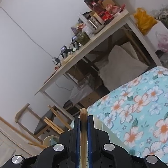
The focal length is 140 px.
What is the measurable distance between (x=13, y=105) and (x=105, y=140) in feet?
5.952

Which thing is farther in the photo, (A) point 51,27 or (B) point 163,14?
(A) point 51,27

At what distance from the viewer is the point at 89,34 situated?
1319 millimetres

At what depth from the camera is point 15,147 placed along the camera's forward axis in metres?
1.542

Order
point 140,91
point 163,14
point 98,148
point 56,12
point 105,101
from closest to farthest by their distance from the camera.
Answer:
point 98,148, point 140,91, point 105,101, point 163,14, point 56,12

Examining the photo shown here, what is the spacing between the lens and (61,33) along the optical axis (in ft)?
7.488

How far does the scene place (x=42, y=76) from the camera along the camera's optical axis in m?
2.243

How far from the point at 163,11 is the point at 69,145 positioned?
79.82 inches

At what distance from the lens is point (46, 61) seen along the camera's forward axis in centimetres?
249.6

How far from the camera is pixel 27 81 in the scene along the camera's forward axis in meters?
1.976

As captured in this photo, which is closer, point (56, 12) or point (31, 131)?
point (31, 131)

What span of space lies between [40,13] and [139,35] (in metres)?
2.011

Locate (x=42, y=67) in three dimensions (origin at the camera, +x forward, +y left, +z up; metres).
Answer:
(2.350, 0.734, 0.294)

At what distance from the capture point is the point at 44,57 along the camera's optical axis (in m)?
2.509

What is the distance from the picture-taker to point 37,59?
7.719 feet

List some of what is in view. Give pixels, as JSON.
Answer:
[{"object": "light tan wooden chopstick", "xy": [82, 141]}]

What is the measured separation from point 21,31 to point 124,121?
8.816 feet

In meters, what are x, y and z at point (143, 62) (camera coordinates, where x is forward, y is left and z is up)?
(1.468, -0.684, 0.247)
